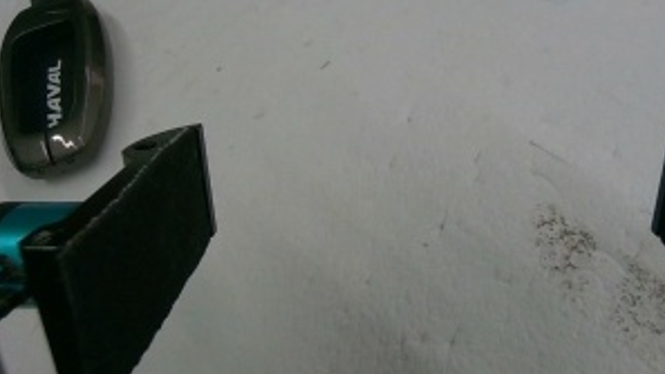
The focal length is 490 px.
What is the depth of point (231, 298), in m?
0.145
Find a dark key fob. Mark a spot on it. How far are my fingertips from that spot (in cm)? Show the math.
Where the fingertips would meet: pixel (418, 153), depth: about 11.2 cm
Dark key fob: pixel (54, 81), depth: about 18.0 cm
Forward = object depth - fingertip depth = 18.0 - 11.2 = 6.8 cm
Right of the fingertips: about -13.0 cm
Down from the fingertips: about -2.3 cm
Distance = sqrt(forward^2 + right^2 + down^2) = sqrt(6.8^2 + (-13.0)^2 + (-2.3)^2) = 14.9 cm
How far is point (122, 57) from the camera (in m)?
0.207
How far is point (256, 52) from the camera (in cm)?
20.1
